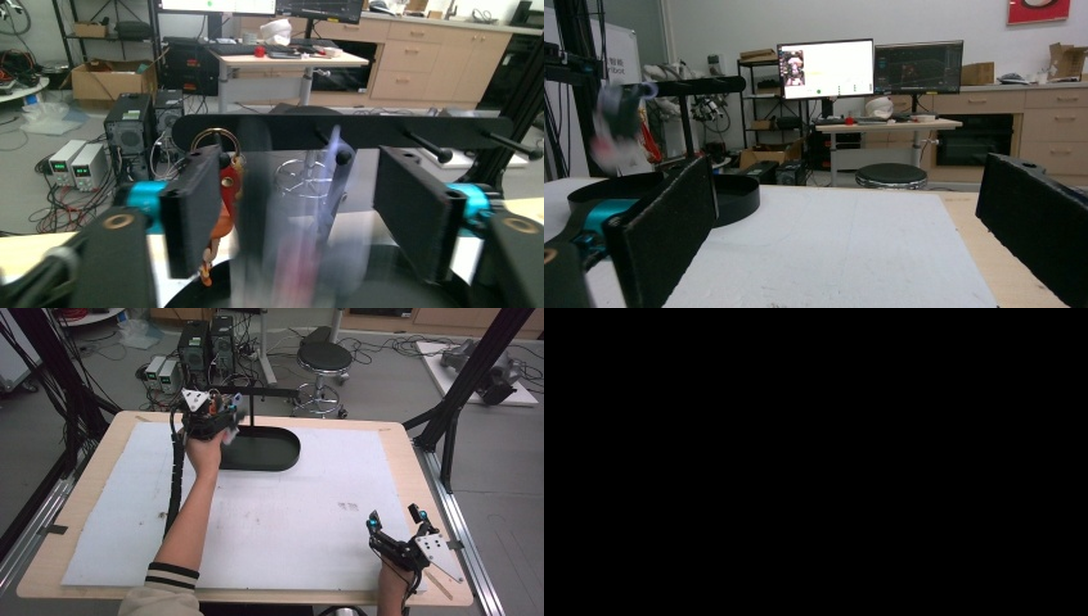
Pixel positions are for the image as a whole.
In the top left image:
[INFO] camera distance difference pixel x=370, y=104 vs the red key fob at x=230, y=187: 258cm
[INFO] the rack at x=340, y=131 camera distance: 18cm
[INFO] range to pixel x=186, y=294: 24cm
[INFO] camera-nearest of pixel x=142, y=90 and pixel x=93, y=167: pixel x=93, y=167
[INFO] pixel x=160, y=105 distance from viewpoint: 149cm
